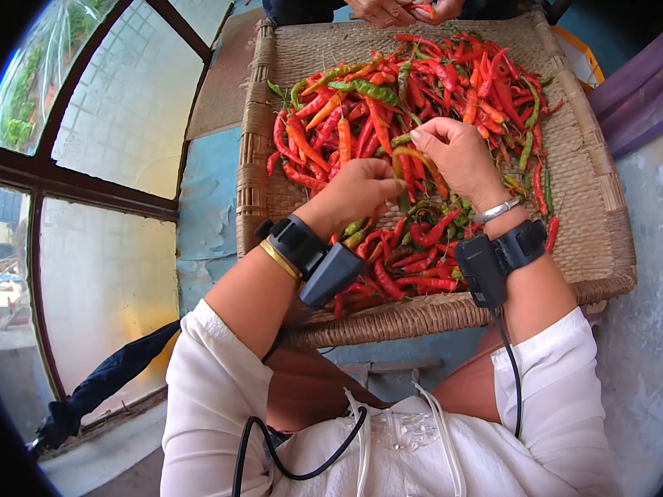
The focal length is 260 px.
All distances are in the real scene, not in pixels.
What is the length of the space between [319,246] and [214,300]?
11.7 centimetres

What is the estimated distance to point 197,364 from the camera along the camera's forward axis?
193 mm

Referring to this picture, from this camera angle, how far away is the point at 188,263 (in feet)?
2.634

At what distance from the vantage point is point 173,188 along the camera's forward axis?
82.3 cm

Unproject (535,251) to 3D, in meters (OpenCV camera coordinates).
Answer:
(0.183, 0.004, 0.177)

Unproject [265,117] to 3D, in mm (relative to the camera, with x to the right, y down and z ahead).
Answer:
(-106, -198, 345)

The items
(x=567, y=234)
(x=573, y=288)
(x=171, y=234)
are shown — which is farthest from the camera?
(x=171, y=234)

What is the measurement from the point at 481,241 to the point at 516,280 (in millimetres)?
56

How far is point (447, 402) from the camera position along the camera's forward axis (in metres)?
0.320

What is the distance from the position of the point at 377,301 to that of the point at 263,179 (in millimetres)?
234

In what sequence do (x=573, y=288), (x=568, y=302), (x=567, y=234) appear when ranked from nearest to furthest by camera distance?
(x=568, y=302), (x=573, y=288), (x=567, y=234)

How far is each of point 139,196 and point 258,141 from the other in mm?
614

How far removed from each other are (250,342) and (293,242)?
11.1cm

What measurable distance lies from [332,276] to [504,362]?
220 mm

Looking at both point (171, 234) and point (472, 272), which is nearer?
point (472, 272)

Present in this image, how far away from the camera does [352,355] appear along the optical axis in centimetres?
68.7

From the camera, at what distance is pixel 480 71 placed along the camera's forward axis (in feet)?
0.912

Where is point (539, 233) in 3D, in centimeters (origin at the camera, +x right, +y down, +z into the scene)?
(19.2, -1.3, 17.8)

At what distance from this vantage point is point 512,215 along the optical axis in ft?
0.614

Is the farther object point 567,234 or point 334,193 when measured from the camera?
point 567,234

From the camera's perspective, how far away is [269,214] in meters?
0.332

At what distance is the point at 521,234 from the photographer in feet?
0.596
